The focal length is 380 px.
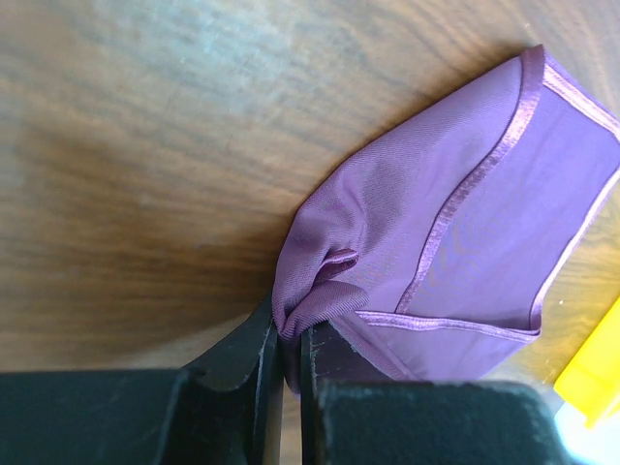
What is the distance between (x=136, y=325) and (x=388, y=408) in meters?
0.11

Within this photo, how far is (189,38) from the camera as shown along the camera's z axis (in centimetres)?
9.4

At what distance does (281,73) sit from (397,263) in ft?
0.35

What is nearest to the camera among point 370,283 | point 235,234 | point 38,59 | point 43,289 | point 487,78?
point 38,59

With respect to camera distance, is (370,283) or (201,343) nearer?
(201,343)

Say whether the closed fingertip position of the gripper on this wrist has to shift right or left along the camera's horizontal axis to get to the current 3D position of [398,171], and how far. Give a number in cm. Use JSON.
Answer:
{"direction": "right", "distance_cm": 4.1}

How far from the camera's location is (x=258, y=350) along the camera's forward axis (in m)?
0.09

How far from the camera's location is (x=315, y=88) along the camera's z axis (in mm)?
120

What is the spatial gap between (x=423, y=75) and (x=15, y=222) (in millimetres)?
137

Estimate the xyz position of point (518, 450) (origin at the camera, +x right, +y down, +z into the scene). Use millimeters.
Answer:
(16, 17, 30)

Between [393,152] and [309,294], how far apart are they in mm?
62

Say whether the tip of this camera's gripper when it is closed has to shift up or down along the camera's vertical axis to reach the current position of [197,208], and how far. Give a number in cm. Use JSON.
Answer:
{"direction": "up", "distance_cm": 3.3}

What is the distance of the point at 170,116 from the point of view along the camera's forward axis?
0.330 ft

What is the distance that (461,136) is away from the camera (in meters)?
0.15

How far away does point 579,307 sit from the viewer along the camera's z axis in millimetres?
407

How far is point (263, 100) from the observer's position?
0.11 m

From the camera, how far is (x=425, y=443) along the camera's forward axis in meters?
0.03

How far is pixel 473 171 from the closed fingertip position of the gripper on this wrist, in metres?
0.10

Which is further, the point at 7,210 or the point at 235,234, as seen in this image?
the point at 235,234

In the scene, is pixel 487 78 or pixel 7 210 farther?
pixel 487 78

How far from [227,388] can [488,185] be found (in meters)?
0.17

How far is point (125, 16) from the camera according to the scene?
8.6cm

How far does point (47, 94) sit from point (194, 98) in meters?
0.03

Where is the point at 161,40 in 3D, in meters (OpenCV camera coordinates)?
(-0.038, -0.048, 0.091)

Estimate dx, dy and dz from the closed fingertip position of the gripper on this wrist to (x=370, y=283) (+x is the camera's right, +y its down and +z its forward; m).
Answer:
(0.034, -0.002, 0.030)

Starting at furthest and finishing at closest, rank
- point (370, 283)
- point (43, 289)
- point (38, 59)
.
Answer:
point (370, 283) > point (43, 289) > point (38, 59)

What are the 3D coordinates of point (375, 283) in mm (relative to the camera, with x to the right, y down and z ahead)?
(28, 23, 180)
